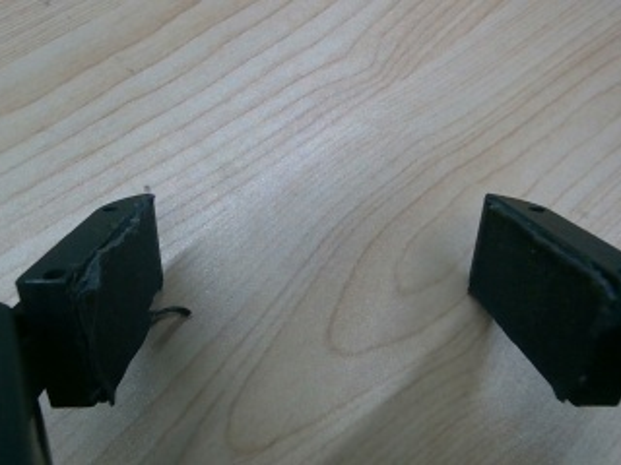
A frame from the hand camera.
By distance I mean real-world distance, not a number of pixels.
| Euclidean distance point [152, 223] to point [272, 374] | 42 millimetres |
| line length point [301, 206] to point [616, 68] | 112 millimetres |
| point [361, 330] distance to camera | 97 millimetres |
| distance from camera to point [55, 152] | 113 millimetres |
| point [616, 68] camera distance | 137 millimetres |
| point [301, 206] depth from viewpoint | 110 millimetres |
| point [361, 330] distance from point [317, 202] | 35 millimetres |
